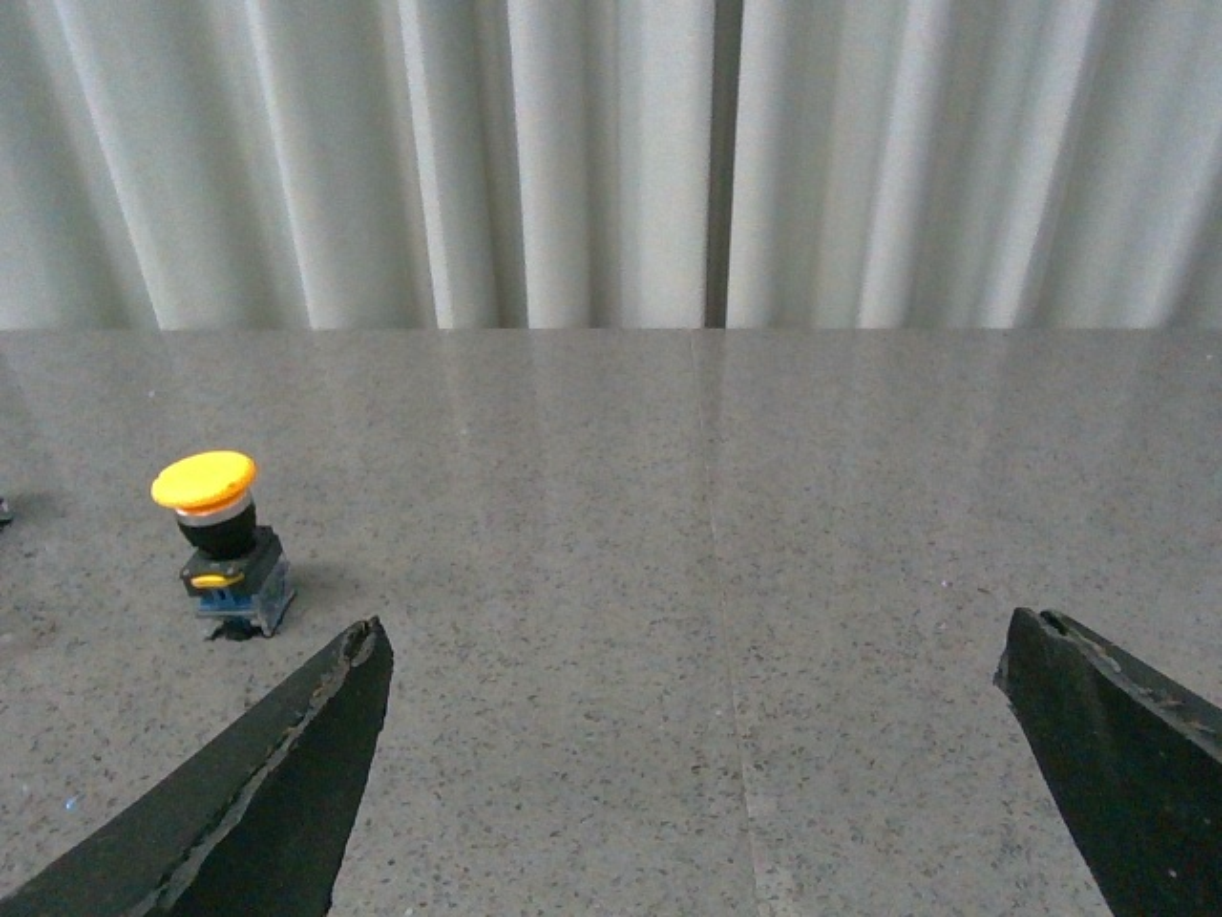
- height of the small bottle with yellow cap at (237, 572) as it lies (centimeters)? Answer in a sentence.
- Its top is 7.9 cm up.
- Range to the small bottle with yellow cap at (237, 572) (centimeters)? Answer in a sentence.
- Its depth is about 31.5 cm.
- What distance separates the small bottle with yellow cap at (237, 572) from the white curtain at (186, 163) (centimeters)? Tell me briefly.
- 48.7 cm
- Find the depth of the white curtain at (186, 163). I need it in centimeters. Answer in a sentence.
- Its depth is about 63.8 cm.
